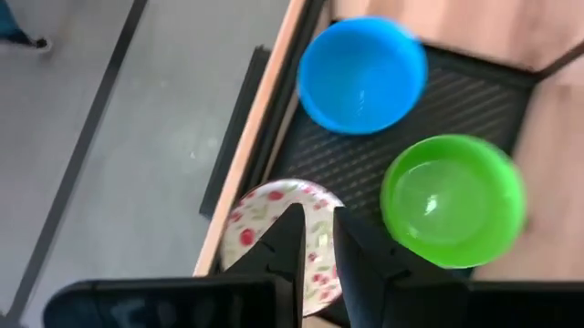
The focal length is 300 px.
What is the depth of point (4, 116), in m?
1.488
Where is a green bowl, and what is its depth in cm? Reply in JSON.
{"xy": [453, 199], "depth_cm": 30.0}
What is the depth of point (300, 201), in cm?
29.6
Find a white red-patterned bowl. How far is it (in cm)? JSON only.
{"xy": [262, 205], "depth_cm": 29.0}
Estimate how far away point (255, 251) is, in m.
0.071
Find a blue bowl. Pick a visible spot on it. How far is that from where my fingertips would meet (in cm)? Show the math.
Where the fingertips would meet: pixel (321, 218), depth ≈ 11.0 cm
Blue bowl: pixel (361, 71), depth ≈ 33.1 cm
Ahead = object depth - fingertip depth = 33.1 - 11.0 = 22.1 cm
Right of the fingertips ≈ 6.6 cm
Down from the fingertips ≈ -12.6 cm
Straight-line distance = sqrt(ahead^2 + right^2 + down^2) = sqrt(22.1^2 + 6.6^2 + (-12.6)^2) = 26.3 cm
